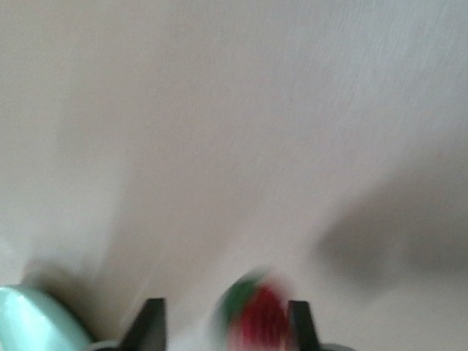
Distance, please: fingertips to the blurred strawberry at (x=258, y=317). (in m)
about 0.013 meters

